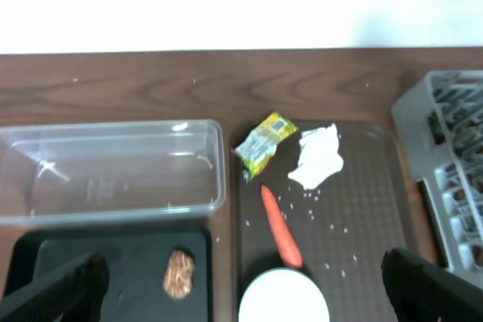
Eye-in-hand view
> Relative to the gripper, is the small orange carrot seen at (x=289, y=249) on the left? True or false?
False.
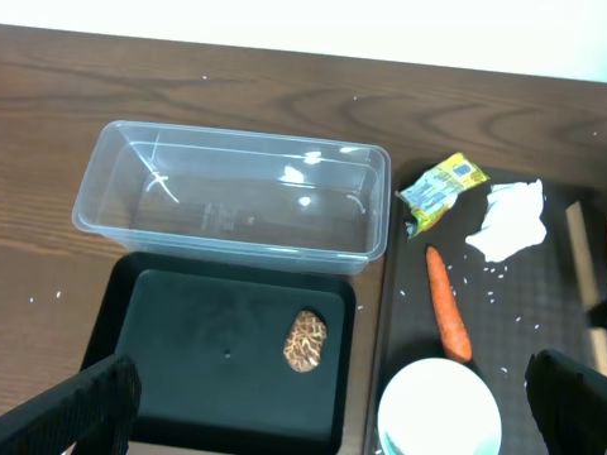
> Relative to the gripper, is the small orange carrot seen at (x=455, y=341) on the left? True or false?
False.
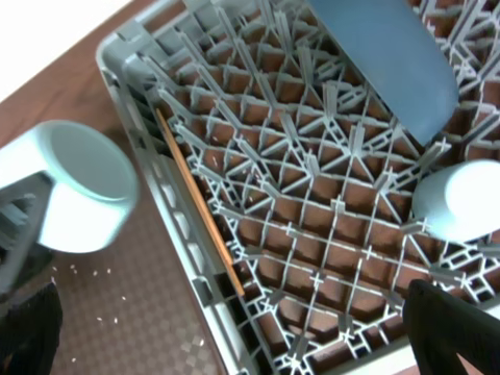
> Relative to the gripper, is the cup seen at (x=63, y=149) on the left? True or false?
True.
